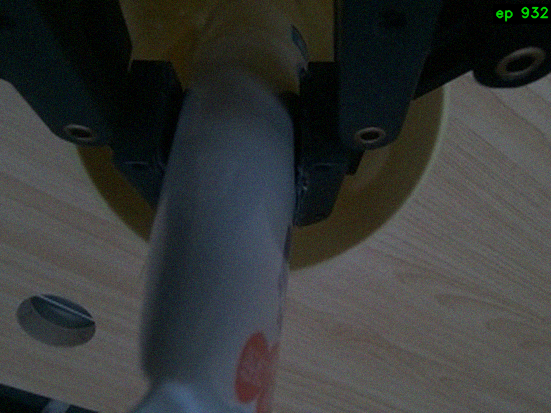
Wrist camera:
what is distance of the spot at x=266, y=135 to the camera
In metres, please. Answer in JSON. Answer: {"answer_m": 0.071}
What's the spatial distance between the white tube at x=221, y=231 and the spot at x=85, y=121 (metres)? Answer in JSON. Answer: {"answer_m": 0.035}
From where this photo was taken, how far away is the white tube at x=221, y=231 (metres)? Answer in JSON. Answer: {"answer_m": 0.058}
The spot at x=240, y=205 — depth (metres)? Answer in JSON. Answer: {"answer_m": 0.062}
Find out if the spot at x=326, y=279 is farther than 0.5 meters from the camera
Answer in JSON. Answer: {"answer": false}
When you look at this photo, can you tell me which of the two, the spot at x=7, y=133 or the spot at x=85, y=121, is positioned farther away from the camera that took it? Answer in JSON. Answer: {"answer": "spot at x=7, y=133"}
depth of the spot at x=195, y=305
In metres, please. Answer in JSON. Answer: {"answer_m": 0.052}
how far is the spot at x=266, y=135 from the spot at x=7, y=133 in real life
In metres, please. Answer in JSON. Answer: {"answer_m": 0.174}
